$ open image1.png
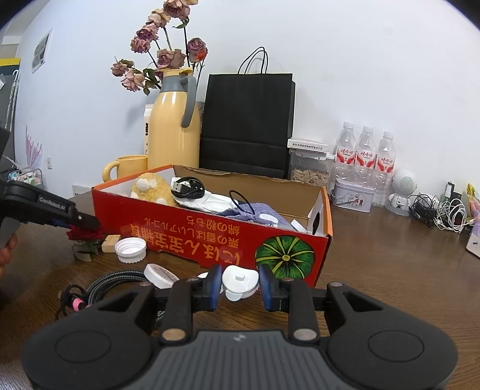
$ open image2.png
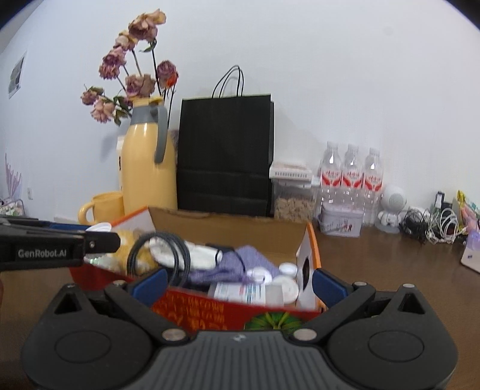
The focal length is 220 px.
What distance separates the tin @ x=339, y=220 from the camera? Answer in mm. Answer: 501 mm
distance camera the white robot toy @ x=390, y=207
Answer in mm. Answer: 527 mm
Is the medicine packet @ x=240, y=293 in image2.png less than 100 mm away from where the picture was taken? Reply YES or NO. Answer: NO
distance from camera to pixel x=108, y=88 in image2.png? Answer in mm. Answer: 683 mm
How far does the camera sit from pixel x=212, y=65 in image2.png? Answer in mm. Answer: 582 mm
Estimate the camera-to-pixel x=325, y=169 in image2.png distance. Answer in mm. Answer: 566 mm
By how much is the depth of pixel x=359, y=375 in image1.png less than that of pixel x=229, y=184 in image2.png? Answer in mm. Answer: 531 mm
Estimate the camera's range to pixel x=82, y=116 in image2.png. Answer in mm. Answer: 750 mm
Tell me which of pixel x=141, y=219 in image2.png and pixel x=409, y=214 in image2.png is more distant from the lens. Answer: Pixel x=409, y=214 in image2.png
